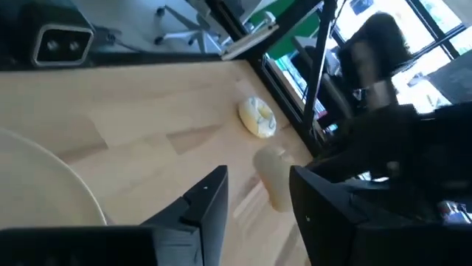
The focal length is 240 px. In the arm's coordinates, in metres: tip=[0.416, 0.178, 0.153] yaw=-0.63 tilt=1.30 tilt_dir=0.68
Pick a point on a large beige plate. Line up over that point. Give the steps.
Large beige plate: pixel (46, 196)
Where the gripper would land: (121, 263)
Error right in the image ≈ -0.069 m
Error up in the image ≈ 0.019 m
Image right, in the arm's axes = (cos(yaw), sin(yaw)) = (cos(-0.63), sin(-0.63)) = (0.808, -0.589)
Image up, in the arm's axes = (-sin(yaw), cos(yaw)) = (0.589, 0.808)
Move = error right * image right + error up * image up = -0.069 * (0.808, -0.589) + 0.019 * (0.589, 0.808) = (-0.045, 0.056) m
New position = tip + move = (0.416, 0.178) + (-0.045, 0.056) = (0.371, 0.234) m
Length of the move = sqrt((-0.045)^2 + 0.056^2) = 0.072 m
Lined up to begin with (within 0.02 m)? 0.072 >= 0.02, so no
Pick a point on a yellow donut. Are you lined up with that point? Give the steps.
Yellow donut: pixel (256, 114)
Where the gripper would land: (121, 263)
Error right in the image ≈ 0.121 m
Error up in the image ≈ 0.258 m
Image right, in the arm's axes = (cos(yaw), sin(yaw)) = (cos(-0.63), sin(-0.63)) = (0.808, -0.589)
Image up, in the arm's axes = (-sin(yaw), cos(yaw)) = (0.589, 0.808)
Move = error right * image right + error up * image up = 0.121 * (0.808, -0.589) + 0.258 * (0.589, 0.808) = (0.250, 0.137) m
New position = tip + move = (0.416, 0.178) + (0.250, 0.137) = (0.666, 0.315) m
Length of the move = sqrt(0.250^2 + 0.137^2) = 0.285 m
Lined up (within 0.02 m)? 0.285 >= 0.02, so no
